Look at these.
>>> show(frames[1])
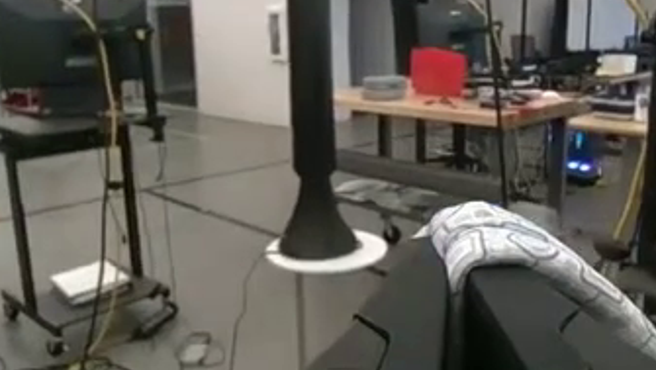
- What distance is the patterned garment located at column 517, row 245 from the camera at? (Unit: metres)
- 0.09 m.
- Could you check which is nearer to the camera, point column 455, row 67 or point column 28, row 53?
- Point column 28, row 53.
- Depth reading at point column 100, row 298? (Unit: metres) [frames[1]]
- 3.13 m.
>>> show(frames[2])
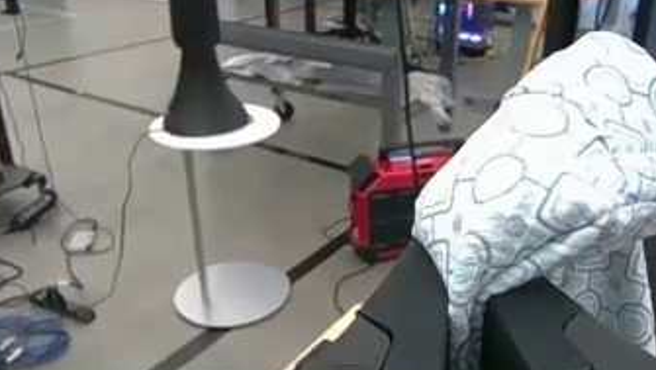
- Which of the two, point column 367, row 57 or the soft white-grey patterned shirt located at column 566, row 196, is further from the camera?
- Point column 367, row 57.
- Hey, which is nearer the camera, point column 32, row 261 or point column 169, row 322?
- Point column 169, row 322.
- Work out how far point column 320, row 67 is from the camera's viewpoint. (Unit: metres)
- 3.27 m.
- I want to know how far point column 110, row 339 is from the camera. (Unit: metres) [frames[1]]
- 2.96 m.
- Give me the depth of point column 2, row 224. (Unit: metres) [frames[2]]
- 2.85 m.
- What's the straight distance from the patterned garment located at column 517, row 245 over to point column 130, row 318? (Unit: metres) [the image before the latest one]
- 3.23 m.
